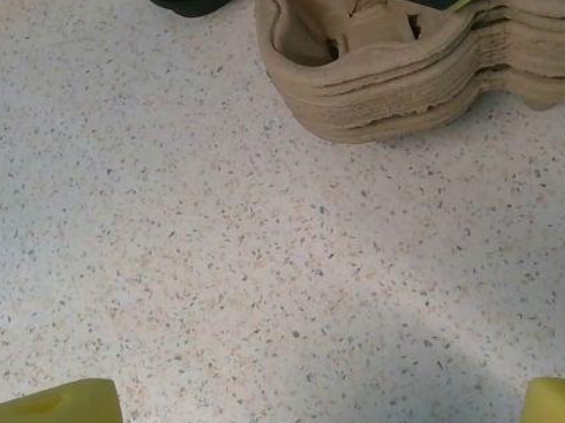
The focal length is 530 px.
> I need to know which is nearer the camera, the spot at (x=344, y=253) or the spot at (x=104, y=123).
spot at (x=344, y=253)
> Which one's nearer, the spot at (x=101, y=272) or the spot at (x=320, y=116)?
spot at (x=320, y=116)
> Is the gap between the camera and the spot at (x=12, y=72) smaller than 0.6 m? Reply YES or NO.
YES
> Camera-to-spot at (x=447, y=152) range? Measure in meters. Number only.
0.306
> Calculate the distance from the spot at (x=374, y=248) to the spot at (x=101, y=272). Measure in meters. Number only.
0.172
